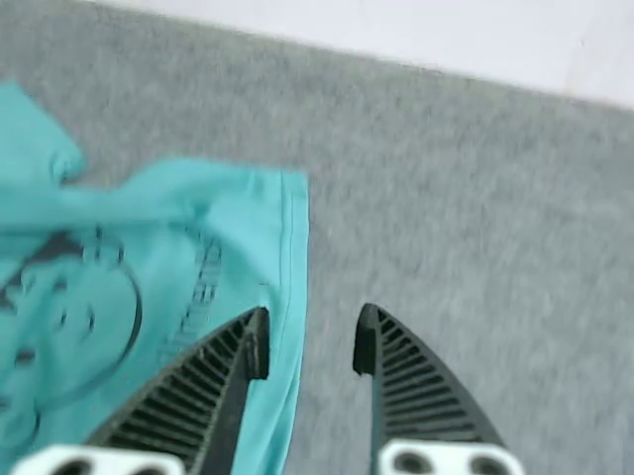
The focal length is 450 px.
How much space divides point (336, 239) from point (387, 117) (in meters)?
0.139

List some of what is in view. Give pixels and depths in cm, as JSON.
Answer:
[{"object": "teal shirt", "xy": [120, 257], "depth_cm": 26.8}]

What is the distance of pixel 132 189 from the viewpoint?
0.961 ft

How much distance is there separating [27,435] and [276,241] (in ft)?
0.530

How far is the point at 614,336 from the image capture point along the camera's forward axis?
28.9cm

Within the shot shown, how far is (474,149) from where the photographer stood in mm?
369

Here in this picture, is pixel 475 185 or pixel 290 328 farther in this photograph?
pixel 475 185

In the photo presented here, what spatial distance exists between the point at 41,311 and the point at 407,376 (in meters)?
0.227

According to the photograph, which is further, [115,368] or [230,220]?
[230,220]

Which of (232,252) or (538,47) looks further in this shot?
(538,47)

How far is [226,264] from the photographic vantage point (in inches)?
10.82

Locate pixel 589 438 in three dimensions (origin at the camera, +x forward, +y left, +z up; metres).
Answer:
(0.248, -0.147, -0.112)

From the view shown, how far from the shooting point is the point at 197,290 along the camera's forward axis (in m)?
0.265

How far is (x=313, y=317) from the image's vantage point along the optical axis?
269 millimetres

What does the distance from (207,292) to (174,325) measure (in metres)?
0.026

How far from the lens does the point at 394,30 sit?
1.328 feet

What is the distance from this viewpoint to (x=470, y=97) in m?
0.407

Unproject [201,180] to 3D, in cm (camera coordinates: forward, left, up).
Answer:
(30.5, 8.4, 3.9)
